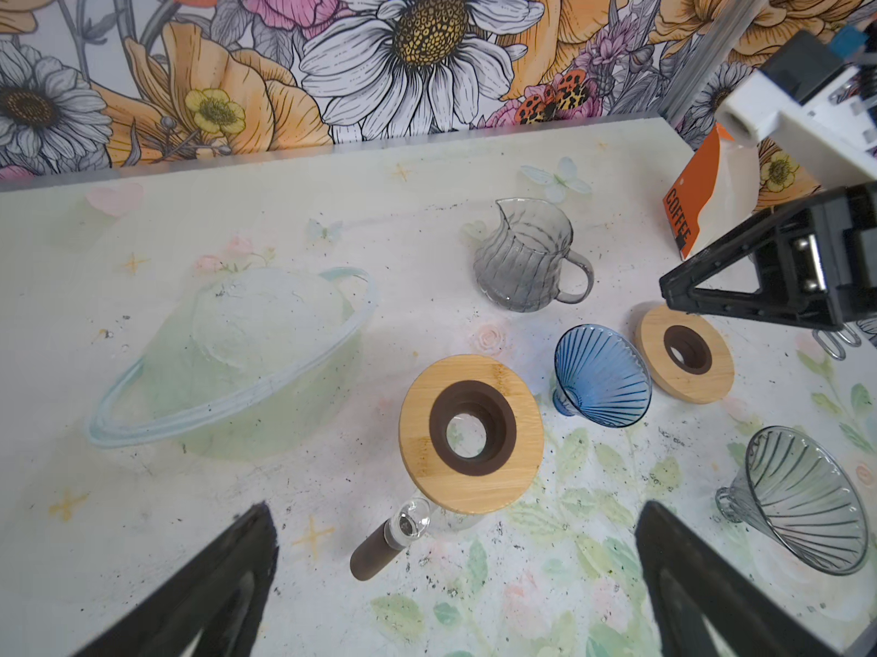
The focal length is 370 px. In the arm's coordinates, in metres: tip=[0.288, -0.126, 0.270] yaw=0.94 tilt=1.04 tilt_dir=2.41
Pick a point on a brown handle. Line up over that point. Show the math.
Brown handle: at (374, 553)
Going straight down, the gripper lands at: (401, 557)
Offset right in the picture: about -0.022 m
Offset up in the picture: about 0.001 m
Picture right, in the arm's axes = (cos(yaw), sin(yaw)) = (cos(0.94), sin(0.94)) = (0.590, 0.808)
Picture up, in the arm's axes = (-sin(yaw), cos(yaw)) = (-0.808, 0.590)
Move = offset right * picture right + offset up * picture up = -0.022 * (0.590, 0.808) + 0.001 * (-0.808, 0.590) = (-0.014, -0.017) m
New position = tip + move = (0.288, -0.126) + (-0.014, -0.017) = (0.274, -0.143) m
Distance to move = sqrt((-0.014)^2 + (-0.017)^2) = 0.022 m
Lined up already (within 0.02 m)? 0.022 >= 0.02, so no
